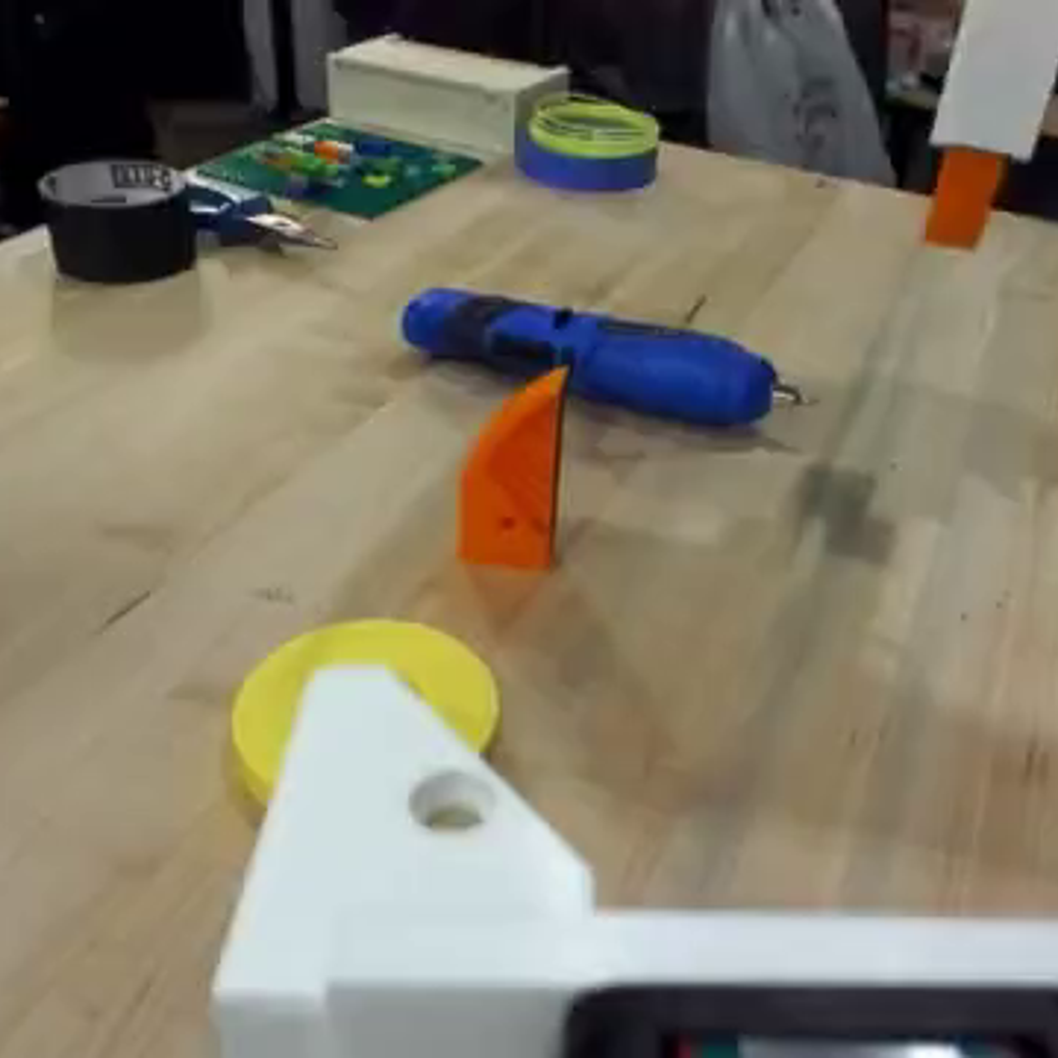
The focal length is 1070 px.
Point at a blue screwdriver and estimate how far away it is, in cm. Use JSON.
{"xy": [665, 371], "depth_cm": 54.5}
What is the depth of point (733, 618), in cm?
44.3
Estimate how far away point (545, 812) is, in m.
0.354
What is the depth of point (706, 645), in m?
0.428
